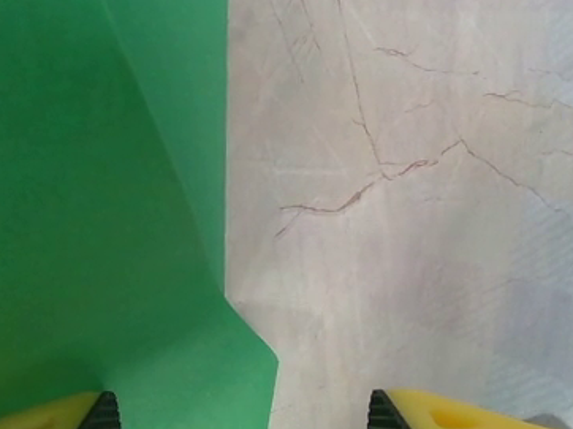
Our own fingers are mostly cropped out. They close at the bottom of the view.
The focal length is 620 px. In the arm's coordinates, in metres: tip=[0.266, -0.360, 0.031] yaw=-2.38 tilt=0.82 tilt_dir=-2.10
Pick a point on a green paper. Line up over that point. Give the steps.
Green paper: pixel (11, 219)
Spot straight below the gripper: (173, 381)
Error right in the picture ≈ -0.025 m
Error up in the picture ≈ 0.033 m
Picture right, in the arm's axes = (cos(yaw), sin(yaw)) = (cos(-2.38), sin(-2.38)) = (-0.724, -0.690)
Picture up, in the arm's axes = (-sin(yaw), cos(yaw)) = (0.690, -0.724)
Move = error right × picture right + error up × picture up = -0.025 × (-0.724, -0.690) + 0.033 × (0.690, -0.724) = (0.041, -0.007) m
New position = tip + move = (0.266, -0.360) + (0.041, -0.007) = (0.307, -0.367) m
Length of the move = √(0.041² + (-0.007)²) = 0.042 m
Lined up before moving (within 0.02 m)? 0.042 ≥ 0.02, so no
